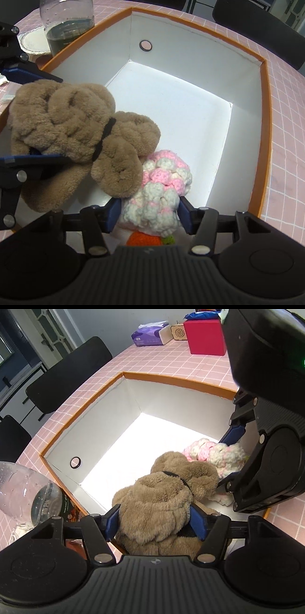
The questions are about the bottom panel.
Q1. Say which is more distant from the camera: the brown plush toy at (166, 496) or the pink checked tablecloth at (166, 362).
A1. The pink checked tablecloth.

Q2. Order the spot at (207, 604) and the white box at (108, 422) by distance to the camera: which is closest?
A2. The spot at (207, 604).

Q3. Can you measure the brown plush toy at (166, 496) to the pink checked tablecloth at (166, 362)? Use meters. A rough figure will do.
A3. Roughly 0.51 m.

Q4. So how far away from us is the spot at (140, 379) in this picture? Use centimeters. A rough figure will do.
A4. Roughly 29 cm.

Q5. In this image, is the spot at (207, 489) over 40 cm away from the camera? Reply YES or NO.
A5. NO.

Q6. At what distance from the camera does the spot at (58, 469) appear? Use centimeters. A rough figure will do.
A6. Roughly 28 cm.

